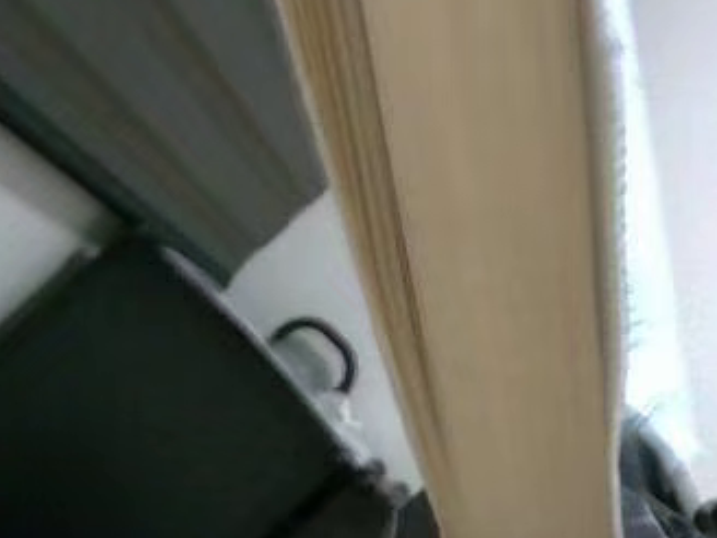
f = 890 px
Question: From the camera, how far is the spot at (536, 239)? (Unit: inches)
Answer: It's roughly 2.6in from the lens.

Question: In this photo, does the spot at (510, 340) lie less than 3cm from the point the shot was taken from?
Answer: no

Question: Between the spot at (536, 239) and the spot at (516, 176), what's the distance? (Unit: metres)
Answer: About 0.005m.

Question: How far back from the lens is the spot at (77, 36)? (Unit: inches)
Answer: Around 35.4in.

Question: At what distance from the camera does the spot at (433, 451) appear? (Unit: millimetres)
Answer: 75mm from the camera.

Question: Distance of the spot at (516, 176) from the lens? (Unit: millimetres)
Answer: It's about 66mm away.

